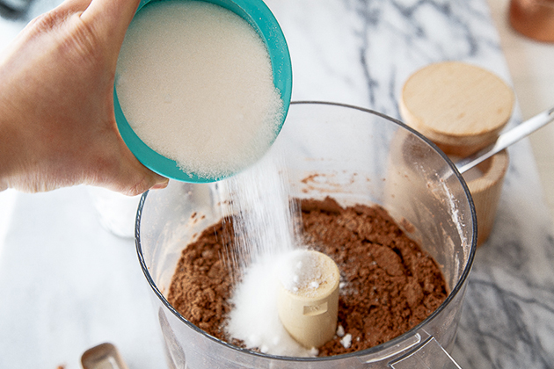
Quick one: is the rim of food processor bowl at pixel (361, 351) under 9 in wide? (yes/no)
Yes.
Quick one: is the wooden container at pixel (462, 125) under 2 in wide? (yes/no)
No.
Nearer to camera: the rim of food processor bowl at pixel (361, 351), or the wooden container at pixel (462, 125)?
rim of food processor bowl
Tell me the actual length of the wooden container at pixel (462, 125). In inches, please. Number only.
5
